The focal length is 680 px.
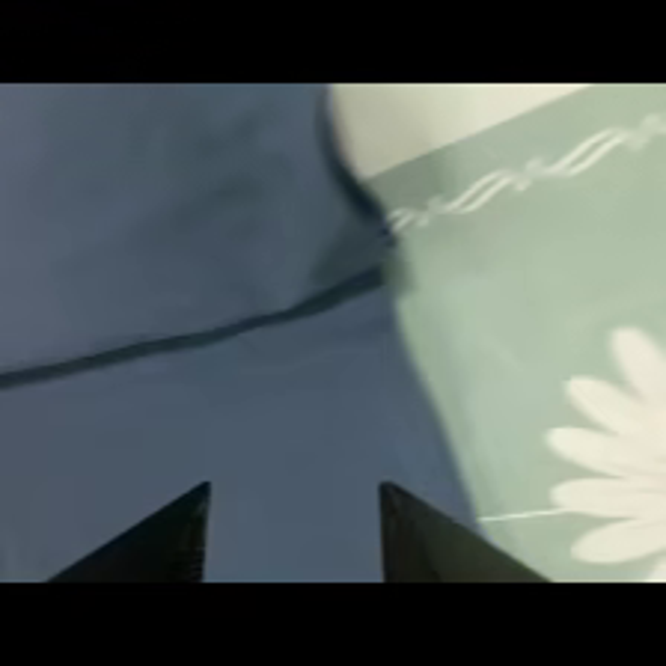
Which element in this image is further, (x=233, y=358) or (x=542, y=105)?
(x=233, y=358)

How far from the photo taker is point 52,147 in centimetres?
31.6

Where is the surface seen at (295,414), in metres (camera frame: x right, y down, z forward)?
(0.003, 0.019, 0.291)

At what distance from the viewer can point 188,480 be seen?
332mm

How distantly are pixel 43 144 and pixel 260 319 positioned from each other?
0.135m

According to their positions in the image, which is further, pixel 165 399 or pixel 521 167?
pixel 165 399

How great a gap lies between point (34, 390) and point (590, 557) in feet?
0.917

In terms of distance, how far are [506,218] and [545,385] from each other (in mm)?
59

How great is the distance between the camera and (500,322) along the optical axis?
9.46 inches

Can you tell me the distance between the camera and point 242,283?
0.939 feet

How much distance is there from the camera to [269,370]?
292mm

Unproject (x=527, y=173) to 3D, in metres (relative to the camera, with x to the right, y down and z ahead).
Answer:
(0.078, -0.064, 0.224)

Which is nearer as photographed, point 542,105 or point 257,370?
point 542,105

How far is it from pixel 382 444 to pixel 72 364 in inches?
6.62

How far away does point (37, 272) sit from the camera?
342 millimetres

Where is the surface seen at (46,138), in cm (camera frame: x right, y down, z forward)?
(-11.2, -10.7, 31.5)

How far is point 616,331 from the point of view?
0.224 metres

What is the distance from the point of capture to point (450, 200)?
0.237m

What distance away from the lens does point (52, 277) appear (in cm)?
33.8

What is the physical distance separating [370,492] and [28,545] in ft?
0.759
